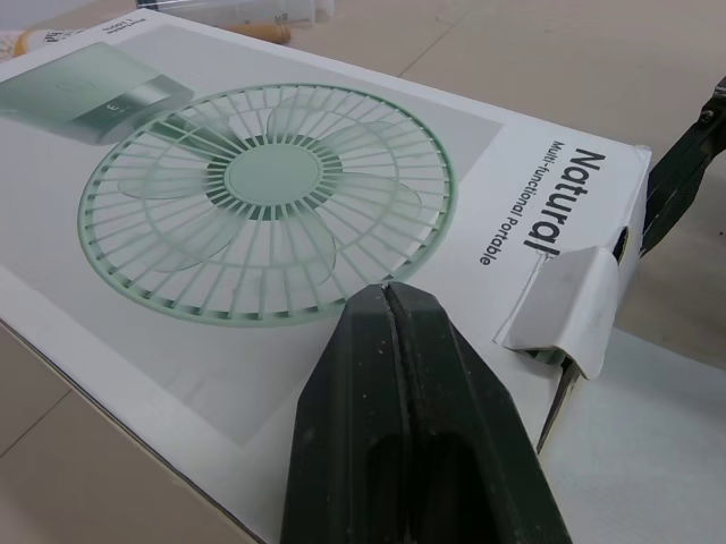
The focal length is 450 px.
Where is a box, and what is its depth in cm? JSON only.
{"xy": [210, 184], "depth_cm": 13.7}
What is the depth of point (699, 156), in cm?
17.3
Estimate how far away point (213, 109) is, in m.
0.164
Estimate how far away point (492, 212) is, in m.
0.130
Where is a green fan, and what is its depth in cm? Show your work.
Position in the image: (255, 204)
Edges: (80, 224), (455, 187)
Span in the image = √((455 - 80)² + (224 - 187)²) = 377 px
Actual span ≈ 11.0 cm
Distance from the camera = focal length × actual span / span in the image = 450 × 11.0 / 377 = 13.1 cm
